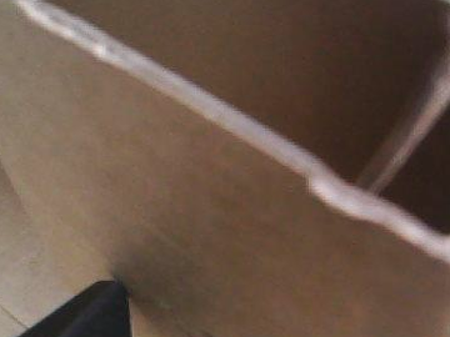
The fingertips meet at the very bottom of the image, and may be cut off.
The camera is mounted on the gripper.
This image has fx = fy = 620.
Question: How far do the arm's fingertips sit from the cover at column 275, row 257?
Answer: Roughly 4.9 centimeters.

